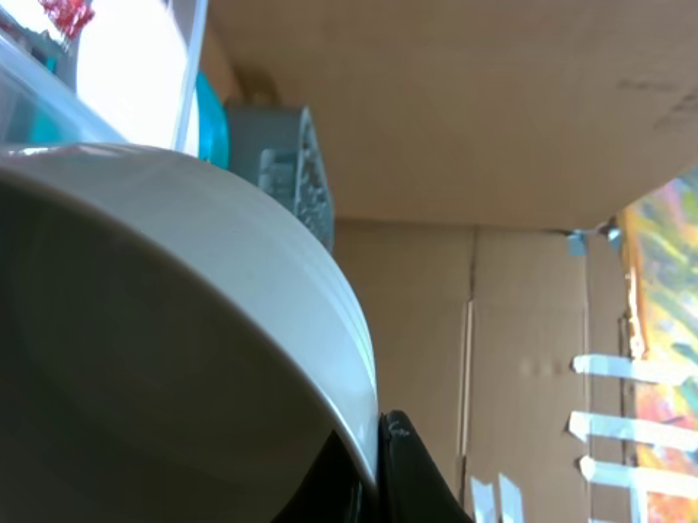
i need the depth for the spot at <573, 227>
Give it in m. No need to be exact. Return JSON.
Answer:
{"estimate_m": 1.18}
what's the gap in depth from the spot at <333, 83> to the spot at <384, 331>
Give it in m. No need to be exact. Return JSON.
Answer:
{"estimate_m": 0.56}
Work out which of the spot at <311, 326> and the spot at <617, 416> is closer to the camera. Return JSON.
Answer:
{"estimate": "spot at <311, 326>"}
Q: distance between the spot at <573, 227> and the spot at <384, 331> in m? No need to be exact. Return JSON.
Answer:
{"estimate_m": 0.56}
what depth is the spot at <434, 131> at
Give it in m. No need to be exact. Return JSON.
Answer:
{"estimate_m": 0.76}
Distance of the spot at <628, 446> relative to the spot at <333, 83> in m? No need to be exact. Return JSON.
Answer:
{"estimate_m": 1.11}
